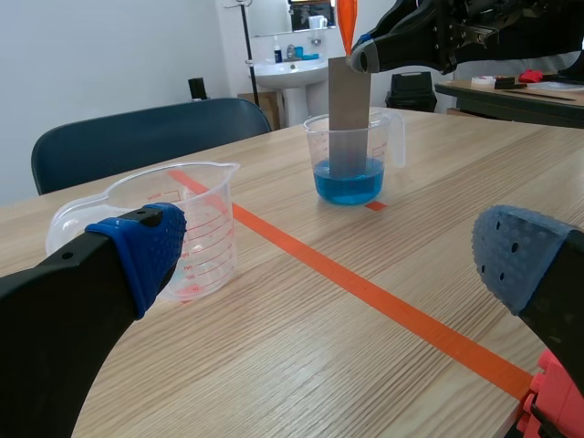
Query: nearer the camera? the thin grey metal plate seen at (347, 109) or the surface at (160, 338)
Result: the surface at (160, 338)
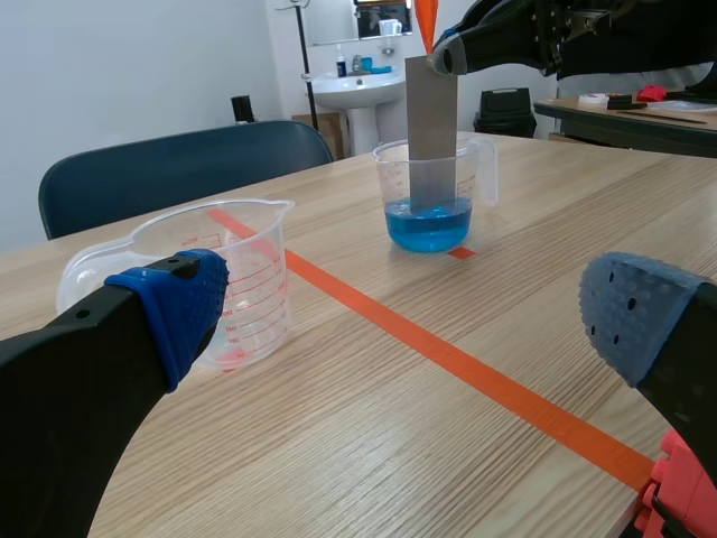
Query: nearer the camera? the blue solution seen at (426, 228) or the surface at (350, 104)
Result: the blue solution seen at (426, 228)
